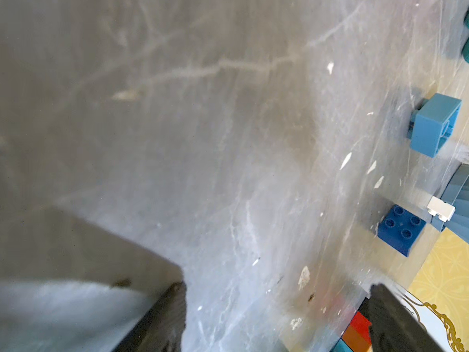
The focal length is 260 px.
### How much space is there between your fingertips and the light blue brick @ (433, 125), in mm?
161 millimetres in a straight line.

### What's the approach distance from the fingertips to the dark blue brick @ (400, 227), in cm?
I'd say 13.1 centimetres.

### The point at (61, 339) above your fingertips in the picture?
No.

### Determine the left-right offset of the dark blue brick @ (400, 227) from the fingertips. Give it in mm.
My estimate is 122 millimetres right.

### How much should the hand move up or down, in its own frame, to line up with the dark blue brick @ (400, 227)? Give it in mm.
It's 88 millimetres down in the gripper's frame.

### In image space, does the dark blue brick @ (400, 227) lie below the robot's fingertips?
No.

